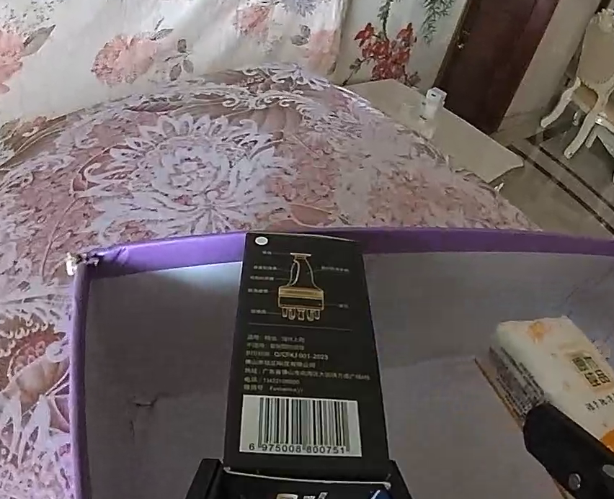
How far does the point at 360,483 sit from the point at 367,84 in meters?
1.233

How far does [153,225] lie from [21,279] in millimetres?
101

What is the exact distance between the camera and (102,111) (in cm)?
41.8

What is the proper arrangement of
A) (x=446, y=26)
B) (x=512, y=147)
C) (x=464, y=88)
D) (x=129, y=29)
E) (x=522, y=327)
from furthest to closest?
(x=512, y=147), (x=464, y=88), (x=446, y=26), (x=129, y=29), (x=522, y=327)

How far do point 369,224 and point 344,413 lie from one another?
267 millimetres

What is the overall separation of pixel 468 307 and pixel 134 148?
0.307 meters

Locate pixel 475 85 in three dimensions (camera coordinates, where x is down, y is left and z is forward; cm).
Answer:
(-78.2, -74.6, 183.3)

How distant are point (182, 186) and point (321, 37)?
0.697 meters

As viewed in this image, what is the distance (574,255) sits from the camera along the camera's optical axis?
0.213 metres

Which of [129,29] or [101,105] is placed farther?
[129,29]

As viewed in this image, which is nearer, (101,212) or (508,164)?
(101,212)

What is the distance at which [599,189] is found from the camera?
2465 mm

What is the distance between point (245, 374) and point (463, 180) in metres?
0.402

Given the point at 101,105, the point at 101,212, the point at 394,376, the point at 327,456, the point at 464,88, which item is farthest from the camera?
the point at 464,88

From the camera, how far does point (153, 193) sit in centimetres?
33.3

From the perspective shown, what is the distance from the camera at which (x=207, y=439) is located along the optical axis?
7.89 inches

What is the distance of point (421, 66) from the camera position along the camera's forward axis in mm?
1370

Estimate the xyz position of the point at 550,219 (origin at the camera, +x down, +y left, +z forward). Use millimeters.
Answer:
(-211, -1201, 1986)

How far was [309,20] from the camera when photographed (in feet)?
2.737

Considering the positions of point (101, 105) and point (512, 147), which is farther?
point (512, 147)

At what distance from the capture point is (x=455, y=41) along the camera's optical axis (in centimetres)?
141.2

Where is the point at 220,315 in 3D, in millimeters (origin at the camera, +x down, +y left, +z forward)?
(26, 34, 172)

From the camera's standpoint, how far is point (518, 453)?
0.759 ft
